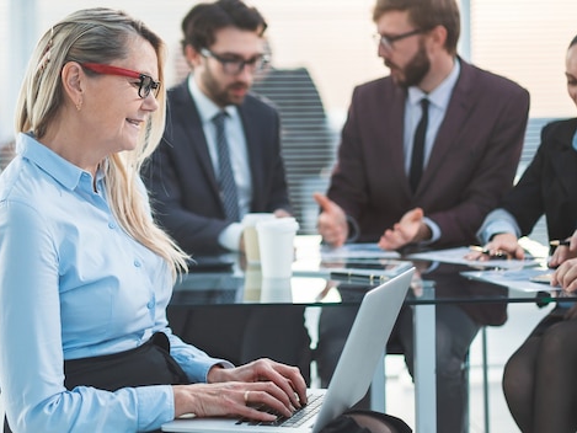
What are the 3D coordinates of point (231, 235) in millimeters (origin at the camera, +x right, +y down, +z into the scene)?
(-158, 53, 3065)

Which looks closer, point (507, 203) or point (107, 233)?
point (107, 233)

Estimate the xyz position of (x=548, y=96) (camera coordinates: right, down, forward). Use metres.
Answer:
(1.25, -0.58, 5.31)

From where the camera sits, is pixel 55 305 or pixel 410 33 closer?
pixel 55 305

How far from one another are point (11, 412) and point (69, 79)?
21.8 inches

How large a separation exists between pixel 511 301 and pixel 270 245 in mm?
599

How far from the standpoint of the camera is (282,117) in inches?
212

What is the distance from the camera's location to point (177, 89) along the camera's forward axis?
11.3ft

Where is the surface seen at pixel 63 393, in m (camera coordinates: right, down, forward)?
(-0.34, 0.27, 1.64)

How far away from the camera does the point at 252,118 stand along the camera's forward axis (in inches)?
139

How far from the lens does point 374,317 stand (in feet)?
5.57

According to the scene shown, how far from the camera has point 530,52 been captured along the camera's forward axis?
5.27 meters

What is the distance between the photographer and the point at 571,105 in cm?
531

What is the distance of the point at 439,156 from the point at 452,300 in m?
1.12

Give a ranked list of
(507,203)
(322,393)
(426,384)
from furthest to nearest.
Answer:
(507,203), (426,384), (322,393)

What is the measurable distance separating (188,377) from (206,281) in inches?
22.5

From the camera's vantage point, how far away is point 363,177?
349 cm

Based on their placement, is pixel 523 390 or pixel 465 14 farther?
pixel 465 14

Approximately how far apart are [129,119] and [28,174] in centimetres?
22

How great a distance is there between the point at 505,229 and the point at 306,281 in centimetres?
72

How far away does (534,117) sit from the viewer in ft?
17.6

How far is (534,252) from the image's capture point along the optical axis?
3014 millimetres

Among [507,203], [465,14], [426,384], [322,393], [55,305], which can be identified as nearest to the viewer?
[55,305]
